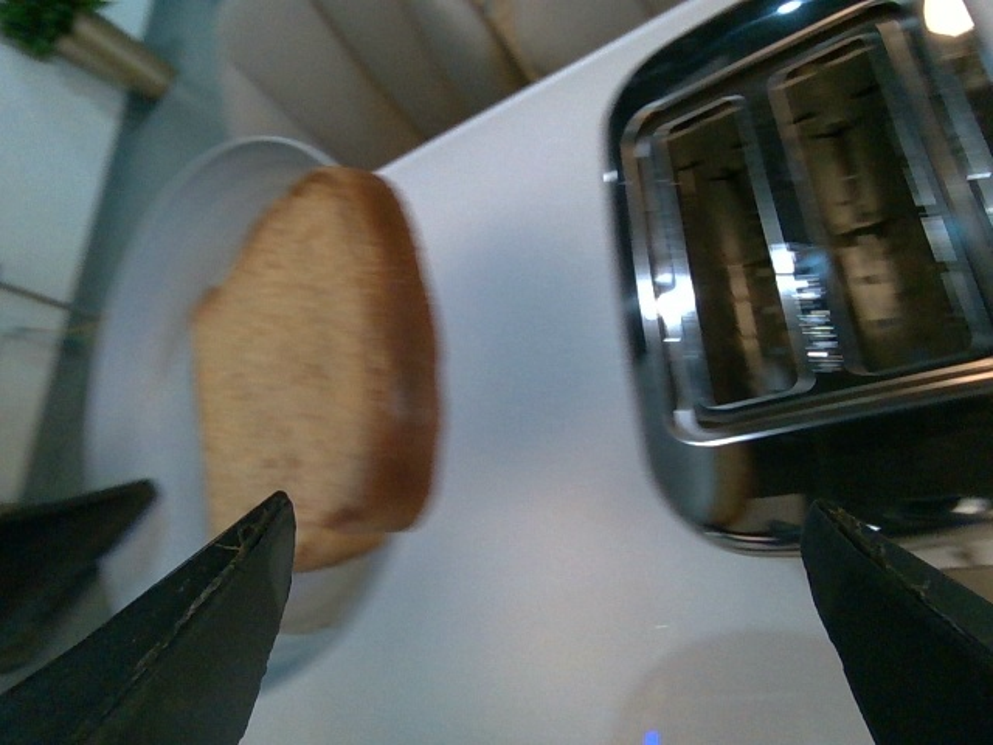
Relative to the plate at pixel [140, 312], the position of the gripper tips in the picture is lower.
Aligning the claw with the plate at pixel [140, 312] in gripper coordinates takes 17.4 centimeters left and 4.6 centimeters down.
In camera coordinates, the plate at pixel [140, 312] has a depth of 28.5 centimeters.
